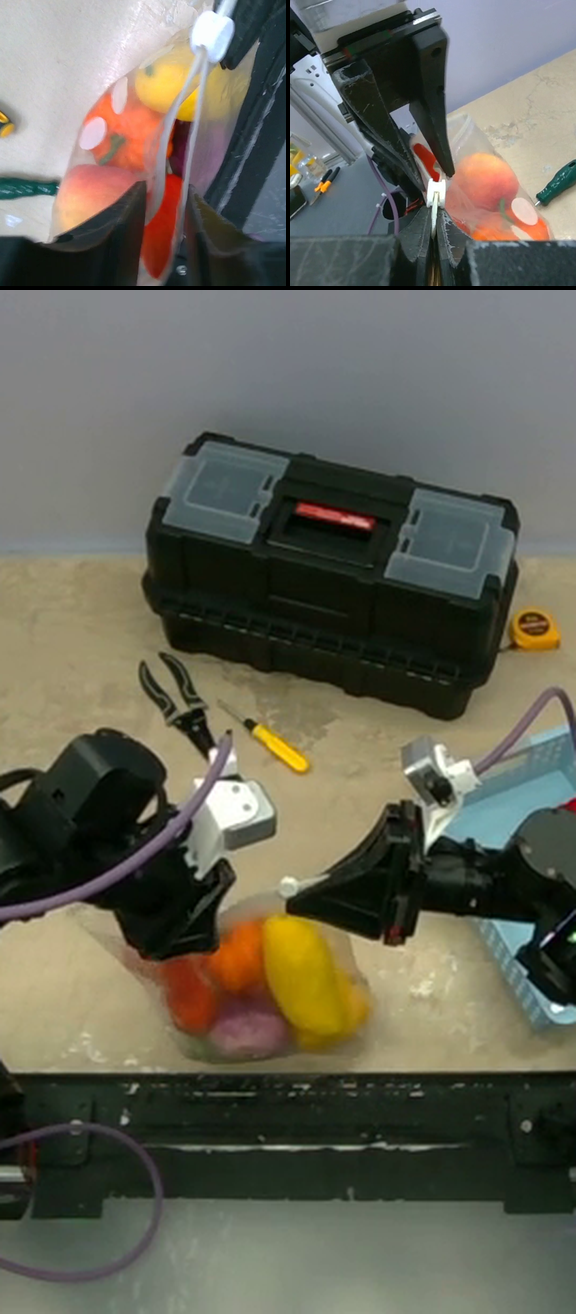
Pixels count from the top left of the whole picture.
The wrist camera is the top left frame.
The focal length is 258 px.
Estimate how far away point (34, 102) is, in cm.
31.4
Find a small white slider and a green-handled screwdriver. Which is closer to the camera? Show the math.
Small white slider: at (212, 32), depth ~ 9.5 cm
Green-handled screwdriver: at (17, 188), depth ~ 30.1 cm
Comparison: 9.5 < 30.1
Closer: small white slider
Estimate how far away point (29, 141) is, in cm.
31.8
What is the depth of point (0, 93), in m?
0.30
